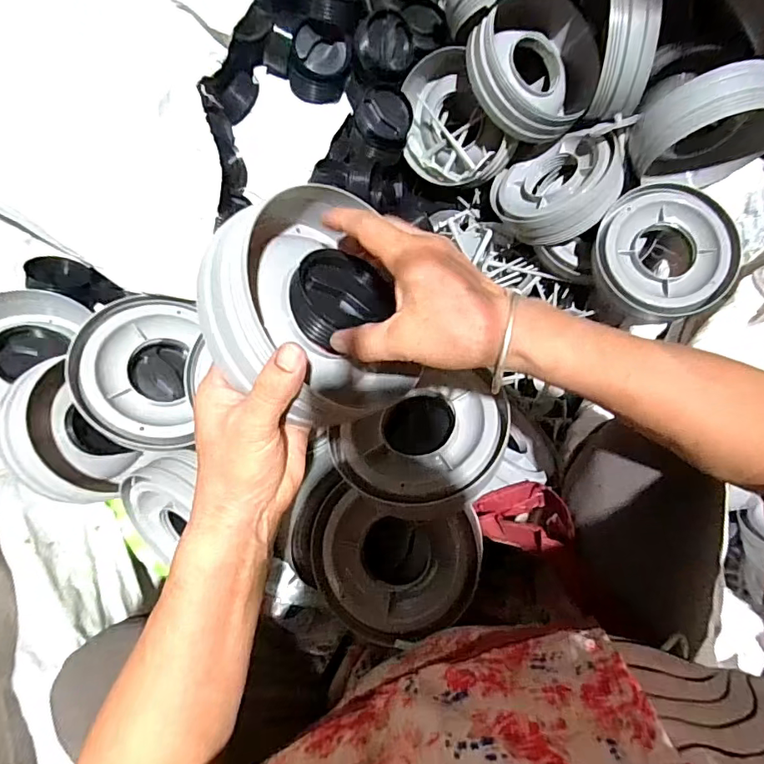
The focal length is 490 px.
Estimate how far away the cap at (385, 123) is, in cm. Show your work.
Opposite edges: (382, 88), (382, 158)
Real size ≈ 9.1 cm
Apparent size = 158 - 88 = 70 px
Depth = focal length * real size / apparent size = 490 * 9.1 / 70 = 63.7 cm
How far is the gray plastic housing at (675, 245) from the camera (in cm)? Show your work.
Opposite edges: (591, 253), (741, 253)
Real size ≈ 18.5 cm
Apparent size = 741 - 591 = 150 px
Depth = focal length * real size / apparent size = 490 * 18.5 / 150 = 60.4 cm
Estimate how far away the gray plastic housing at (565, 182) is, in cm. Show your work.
Opposite edges: (491, 206), (624, 134)
Real size ≈ 19.4 cm
Apparent size = sqrt((624 - 491)^2 + (206 - 134)^2) = 151 px
Depth = focal length * real size / apparent size = 490 * 19.4 / 151 = 63.0 cm
